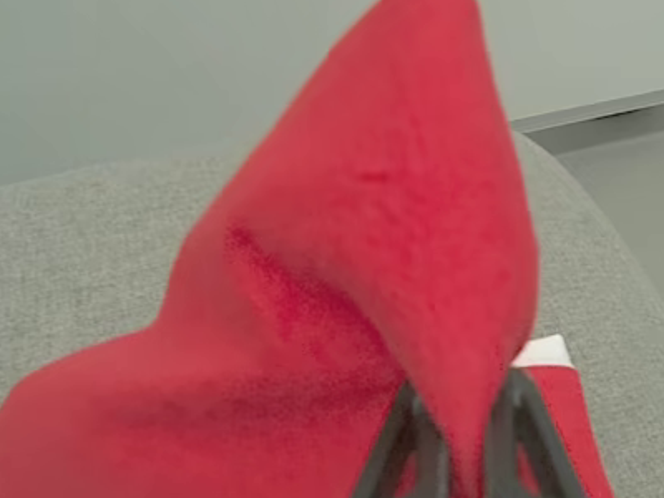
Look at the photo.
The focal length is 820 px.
Q: Is pixel x=35, y=346 nearer the camera than pixel x=654, y=17, or is it the reverse?
A: pixel x=35, y=346
Q: I want the one farther from the camera, pixel x=156, y=193 or pixel x=570, y=75.
A: pixel x=570, y=75
Q: For the log: distance between pixel x=55, y=40 and pixel x=654, y=17? Roughly is fine.
A: 49 cm
Q: Pixel x=663, y=156 further away than pixel x=55, y=40? Answer yes or no.
A: yes
Q: So how far is pixel x=663, y=156 from pixel x=45, y=153? Roughly is fine.
A: 64 cm
Q: I want to know how far pixel x=45, y=153 is from the camera. Roughly is fine.
A: 64 cm
Q: Between pixel x=156, y=193 and pixel x=35, y=346, how far is it? Roughly is fine.
A: 9 cm
